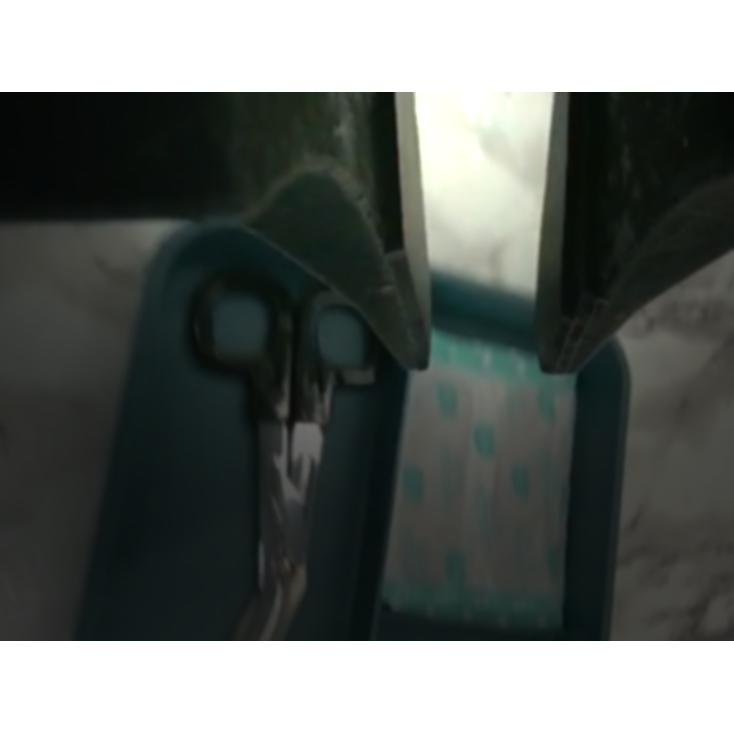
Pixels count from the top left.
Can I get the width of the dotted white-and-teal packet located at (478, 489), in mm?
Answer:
About 62mm
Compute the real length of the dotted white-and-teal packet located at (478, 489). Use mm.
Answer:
About 95mm
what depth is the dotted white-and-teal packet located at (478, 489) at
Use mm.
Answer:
About 267mm
